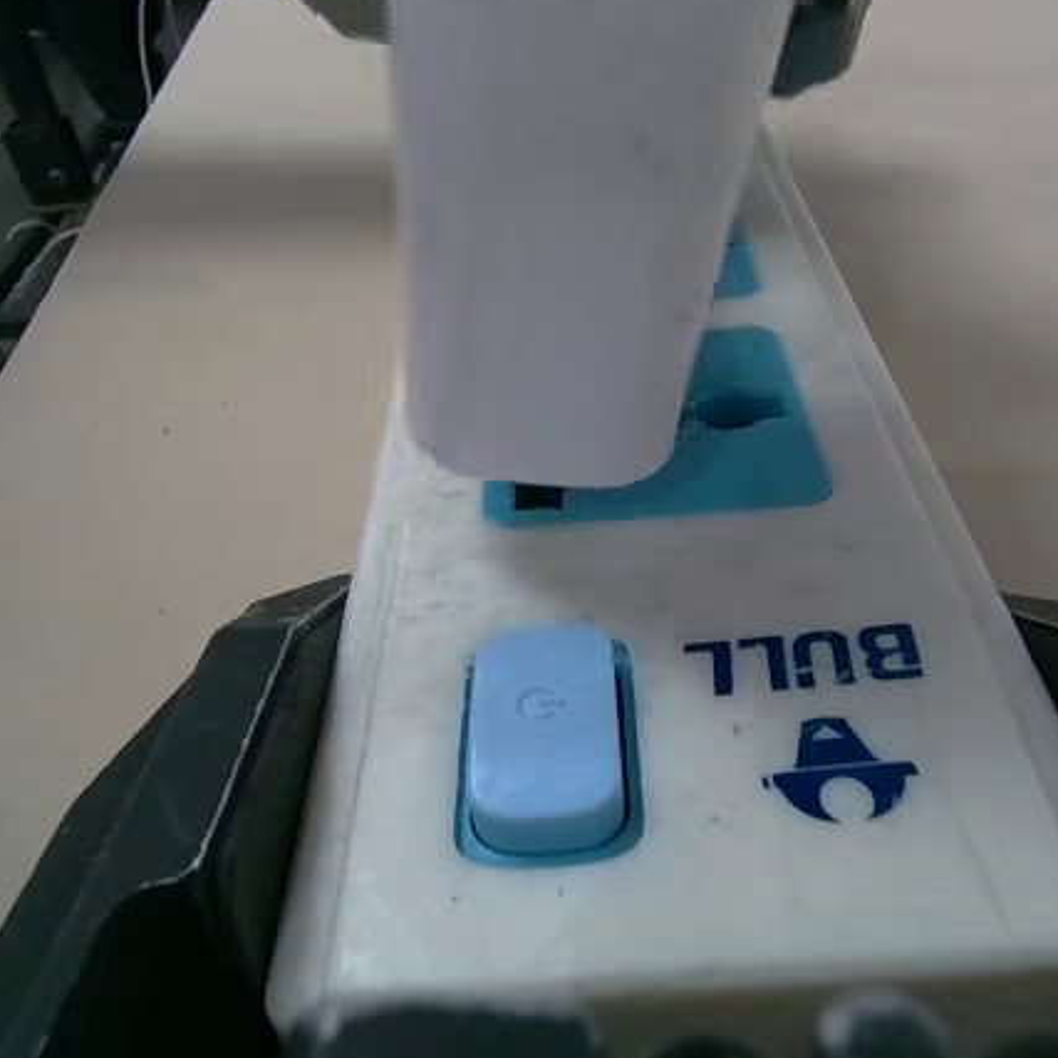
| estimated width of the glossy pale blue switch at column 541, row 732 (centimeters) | 1.1 |
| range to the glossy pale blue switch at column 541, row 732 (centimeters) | 6.8 |
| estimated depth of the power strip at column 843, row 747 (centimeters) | 6.8 |
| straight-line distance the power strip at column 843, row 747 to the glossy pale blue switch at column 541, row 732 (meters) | 0.021 |
